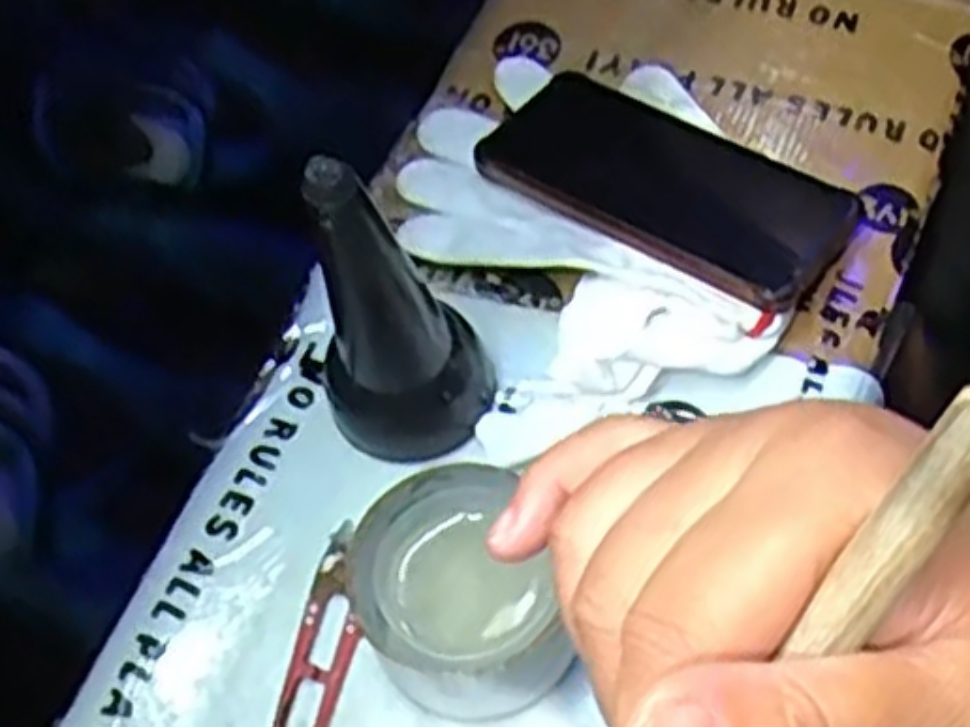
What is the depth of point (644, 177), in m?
0.539
